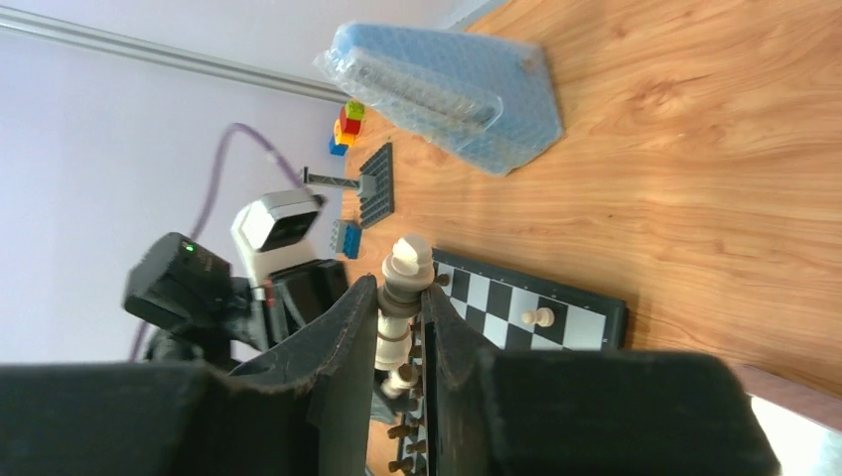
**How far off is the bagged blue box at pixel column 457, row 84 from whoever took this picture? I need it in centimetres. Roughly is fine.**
36 cm

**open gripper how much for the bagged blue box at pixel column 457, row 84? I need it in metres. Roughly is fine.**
0.10 m

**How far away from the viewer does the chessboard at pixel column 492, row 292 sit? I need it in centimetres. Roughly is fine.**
44 cm

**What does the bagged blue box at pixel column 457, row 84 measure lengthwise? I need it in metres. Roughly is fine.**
0.21 m

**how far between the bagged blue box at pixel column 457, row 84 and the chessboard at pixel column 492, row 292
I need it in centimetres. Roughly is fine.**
21 cm

